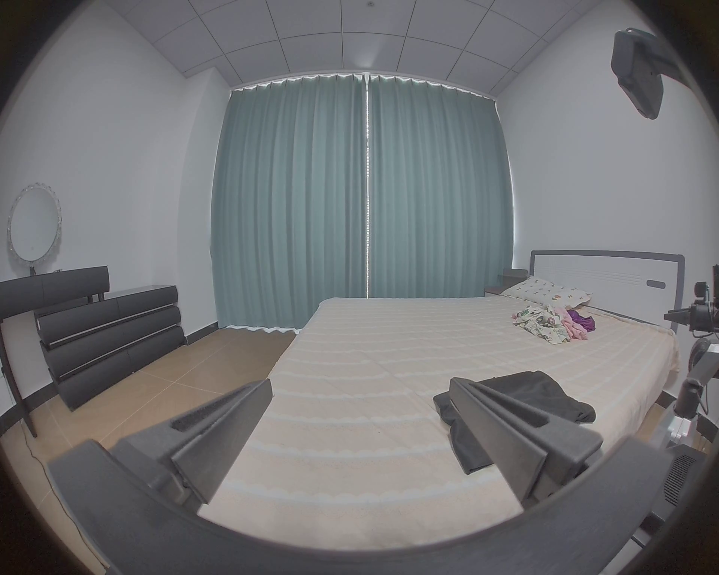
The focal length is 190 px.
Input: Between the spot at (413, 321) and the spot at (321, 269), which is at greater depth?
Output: The spot at (321, 269) is the farther one.
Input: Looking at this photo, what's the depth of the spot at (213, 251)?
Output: That's 1.78 meters.
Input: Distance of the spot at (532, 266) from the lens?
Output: 1.54 meters.
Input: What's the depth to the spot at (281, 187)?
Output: The depth is 1.72 meters.
